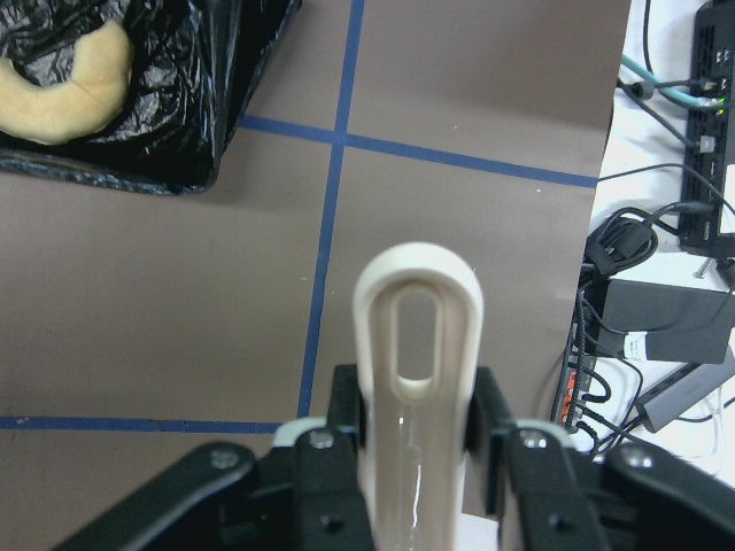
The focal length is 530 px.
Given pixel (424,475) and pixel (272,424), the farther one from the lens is pixel (272,424).
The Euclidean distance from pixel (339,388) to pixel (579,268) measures 405 mm.
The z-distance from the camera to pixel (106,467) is 390 mm.
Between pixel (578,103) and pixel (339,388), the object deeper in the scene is pixel (578,103).
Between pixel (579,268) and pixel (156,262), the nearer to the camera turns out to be pixel (156,262).
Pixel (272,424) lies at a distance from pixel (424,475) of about 290 mm.
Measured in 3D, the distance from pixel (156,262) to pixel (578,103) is 370 mm.
